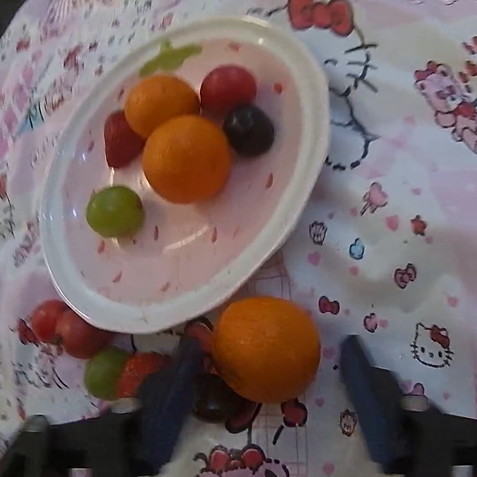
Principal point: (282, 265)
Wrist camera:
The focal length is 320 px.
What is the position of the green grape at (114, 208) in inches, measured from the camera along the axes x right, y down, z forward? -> [-3.4, -1.2, 6.3]
